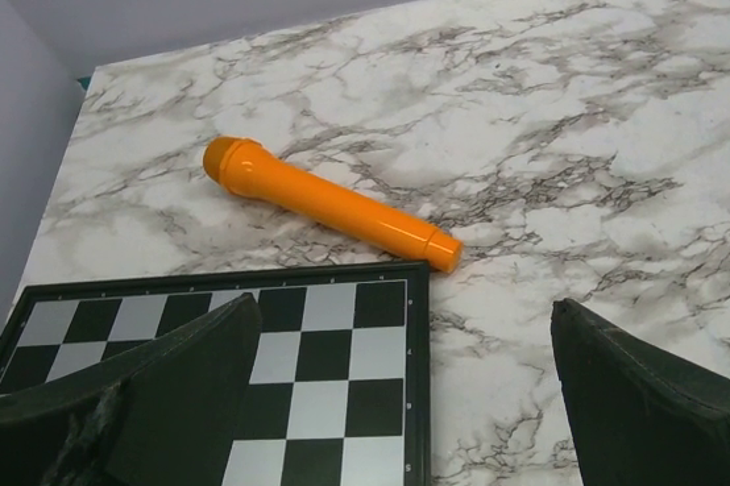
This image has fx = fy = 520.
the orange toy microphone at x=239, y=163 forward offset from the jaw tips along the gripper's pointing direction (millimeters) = 236
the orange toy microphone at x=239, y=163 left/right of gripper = left
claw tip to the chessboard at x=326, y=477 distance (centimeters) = 19.1
